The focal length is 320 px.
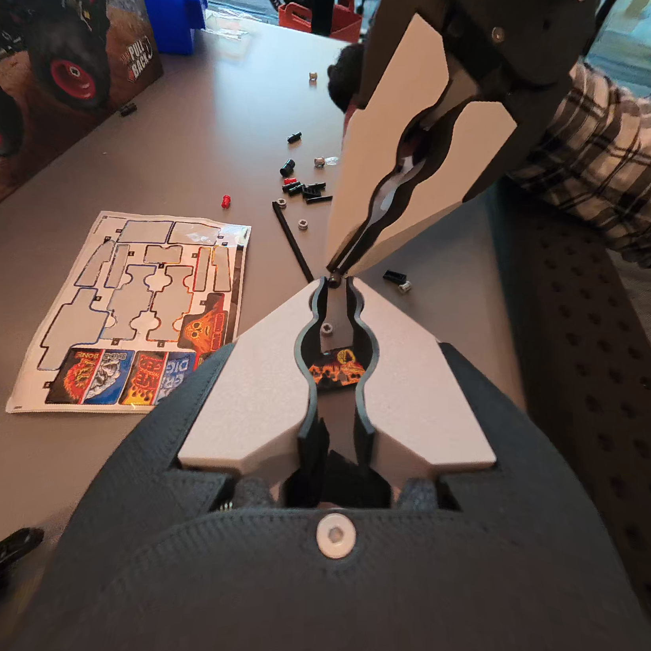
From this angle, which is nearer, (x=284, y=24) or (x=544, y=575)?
(x=544, y=575)

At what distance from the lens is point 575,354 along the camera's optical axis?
19.9 centimetres

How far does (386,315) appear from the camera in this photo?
106 millimetres

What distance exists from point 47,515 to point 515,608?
18.7 cm

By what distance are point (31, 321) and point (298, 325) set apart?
183 millimetres

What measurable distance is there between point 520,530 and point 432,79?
15.2 centimetres

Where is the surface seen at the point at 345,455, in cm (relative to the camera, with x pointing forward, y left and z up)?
(17.5, -1.2, -7.0)

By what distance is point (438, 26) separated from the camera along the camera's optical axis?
0.12m

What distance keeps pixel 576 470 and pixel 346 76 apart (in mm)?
230

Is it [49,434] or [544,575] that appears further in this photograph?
[49,434]

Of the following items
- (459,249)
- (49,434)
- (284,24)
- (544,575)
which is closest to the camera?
(544,575)

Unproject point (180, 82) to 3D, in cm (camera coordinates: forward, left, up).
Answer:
(33.1, 15.0, 25.5)

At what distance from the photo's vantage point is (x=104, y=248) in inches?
8.61

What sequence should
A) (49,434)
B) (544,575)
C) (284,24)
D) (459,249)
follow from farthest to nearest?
(284,24)
(459,249)
(49,434)
(544,575)

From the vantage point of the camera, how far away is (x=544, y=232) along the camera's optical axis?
253mm

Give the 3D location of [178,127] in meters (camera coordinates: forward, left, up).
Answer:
(0.294, 0.134, 0.185)

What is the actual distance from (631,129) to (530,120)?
181mm

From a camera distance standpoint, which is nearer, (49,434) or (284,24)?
(49,434)

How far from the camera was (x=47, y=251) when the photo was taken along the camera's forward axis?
0.704ft

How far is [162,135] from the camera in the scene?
0.28 metres

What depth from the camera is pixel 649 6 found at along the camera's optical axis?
276.6cm

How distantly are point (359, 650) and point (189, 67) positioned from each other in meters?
0.47

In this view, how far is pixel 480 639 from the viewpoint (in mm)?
40
